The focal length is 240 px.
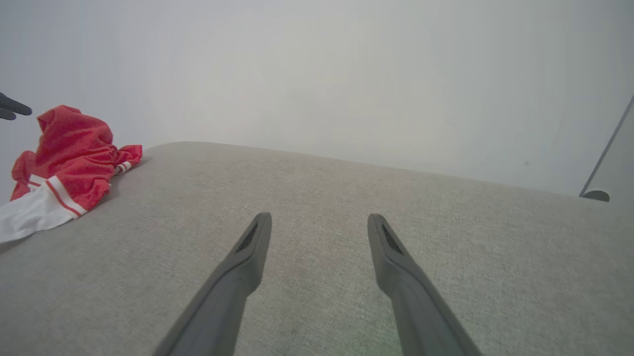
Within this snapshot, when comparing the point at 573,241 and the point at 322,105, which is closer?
the point at 573,241

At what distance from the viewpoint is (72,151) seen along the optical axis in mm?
332

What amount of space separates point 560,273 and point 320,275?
17.3 cm

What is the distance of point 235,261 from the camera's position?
8.0cm

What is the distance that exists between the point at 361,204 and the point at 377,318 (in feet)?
0.412

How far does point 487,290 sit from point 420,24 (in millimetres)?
436

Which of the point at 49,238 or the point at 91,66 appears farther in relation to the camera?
the point at 91,66

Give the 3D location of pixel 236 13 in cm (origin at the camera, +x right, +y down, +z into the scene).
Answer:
(-18.2, -41.1, 53.8)

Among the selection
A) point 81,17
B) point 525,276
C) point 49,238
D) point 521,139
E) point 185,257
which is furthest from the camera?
point 81,17

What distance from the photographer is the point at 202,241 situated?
226mm

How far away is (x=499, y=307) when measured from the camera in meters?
0.151

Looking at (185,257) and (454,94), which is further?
(454,94)

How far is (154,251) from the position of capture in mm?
221

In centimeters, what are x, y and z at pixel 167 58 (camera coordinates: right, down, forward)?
(-43.0, -39.9, 68.9)

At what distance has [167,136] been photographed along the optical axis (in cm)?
84.6

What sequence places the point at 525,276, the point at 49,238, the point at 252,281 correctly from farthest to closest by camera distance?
the point at 49,238 > the point at 525,276 > the point at 252,281

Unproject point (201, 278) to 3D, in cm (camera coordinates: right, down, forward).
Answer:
(-9.0, 6.4, 19.0)

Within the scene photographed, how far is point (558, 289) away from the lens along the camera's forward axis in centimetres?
15.7

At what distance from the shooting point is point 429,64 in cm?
43.2

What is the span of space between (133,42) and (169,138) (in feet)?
0.970

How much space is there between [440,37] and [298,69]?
28.6 centimetres

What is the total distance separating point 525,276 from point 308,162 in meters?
0.285

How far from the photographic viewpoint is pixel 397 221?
0.227m
